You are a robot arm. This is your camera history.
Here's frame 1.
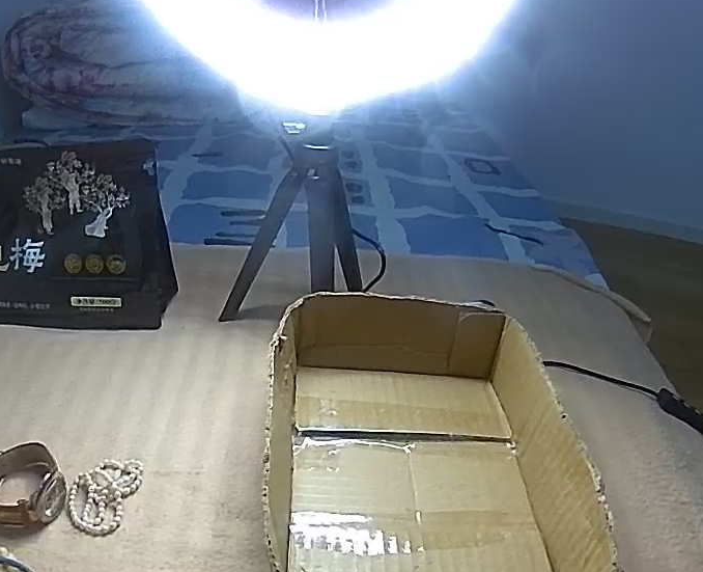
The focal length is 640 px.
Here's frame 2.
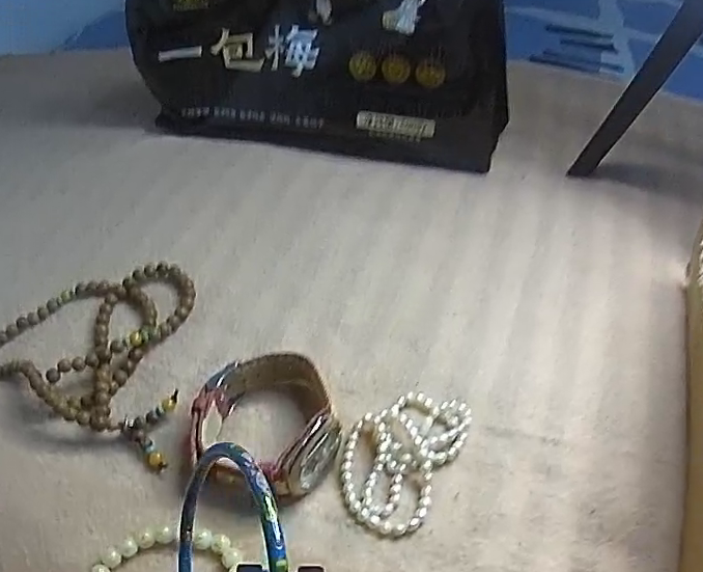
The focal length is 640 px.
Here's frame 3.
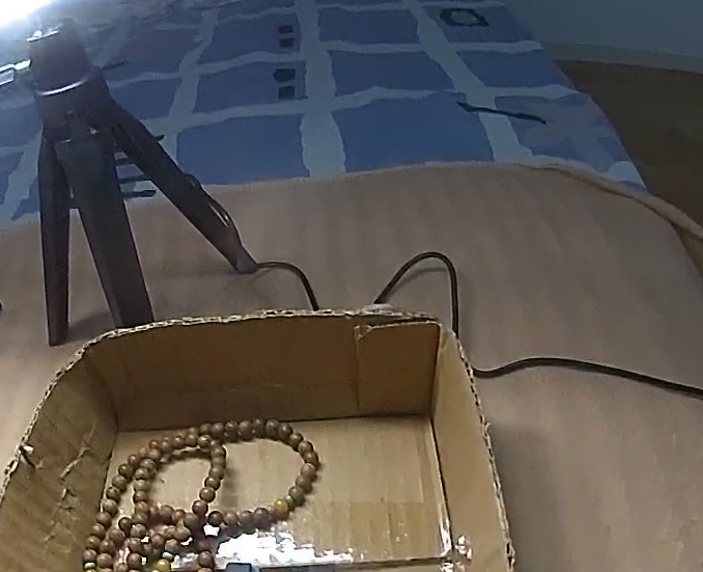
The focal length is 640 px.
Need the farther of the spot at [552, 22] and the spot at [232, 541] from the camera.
The spot at [552, 22].
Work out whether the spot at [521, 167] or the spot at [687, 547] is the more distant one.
The spot at [521, 167].
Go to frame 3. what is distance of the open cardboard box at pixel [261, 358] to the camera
27.7 cm.
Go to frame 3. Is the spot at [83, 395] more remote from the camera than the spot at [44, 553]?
Yes.
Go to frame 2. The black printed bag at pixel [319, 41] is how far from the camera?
36.5 cm.
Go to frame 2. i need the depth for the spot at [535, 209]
34.6 cm.
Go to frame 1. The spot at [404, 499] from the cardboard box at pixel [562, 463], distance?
10.1 cm.
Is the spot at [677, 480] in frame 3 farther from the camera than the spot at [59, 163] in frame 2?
No.
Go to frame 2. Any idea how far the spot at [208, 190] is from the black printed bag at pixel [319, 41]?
11.4 cm.
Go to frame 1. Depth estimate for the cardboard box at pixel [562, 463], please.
36.1 cm.
